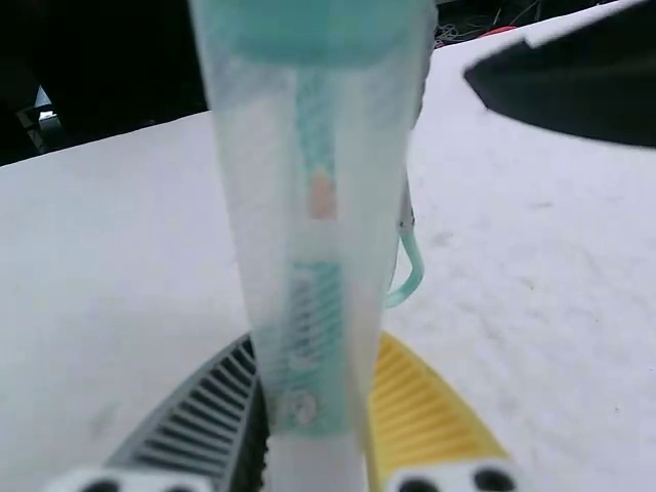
In the real scene, the spot at pixel (529, 372) and the spot at pixel (3, 356) are separated by 31.7 cm, point to point.
In the real scene, the spot at pixel (207, 419) and the spot at pixel (198, 362) are separated by 16.5 cm, point to point.
In the real scene, the spot at pixel (405, 457) and the spot at pixel (398, 280) are separated by 20.1 cm, point to point.
The camera is separated from the spot at pixel (198, 362) by 27.8 cm.
From the viewpoint of this photo, the spot at pixel (529, 372) is 25.7 cm away.
